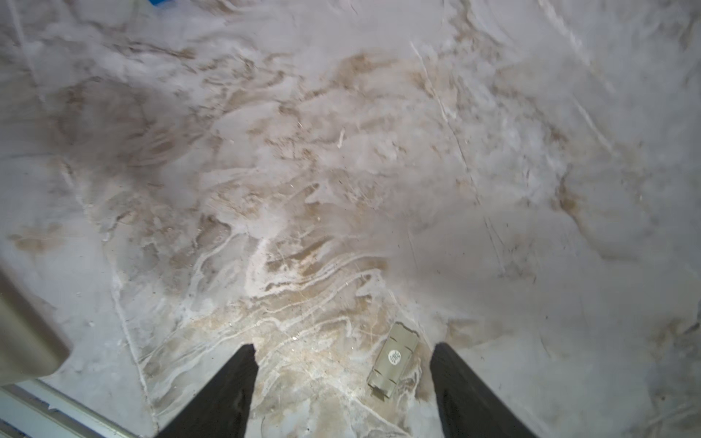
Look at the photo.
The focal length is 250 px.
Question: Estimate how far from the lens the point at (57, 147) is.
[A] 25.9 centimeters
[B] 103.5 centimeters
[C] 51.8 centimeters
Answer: A

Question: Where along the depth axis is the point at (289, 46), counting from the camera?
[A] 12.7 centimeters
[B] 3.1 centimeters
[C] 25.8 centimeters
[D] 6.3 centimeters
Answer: C

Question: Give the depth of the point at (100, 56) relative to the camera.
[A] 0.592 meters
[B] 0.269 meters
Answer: B

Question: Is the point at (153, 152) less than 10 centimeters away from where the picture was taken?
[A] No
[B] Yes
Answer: A

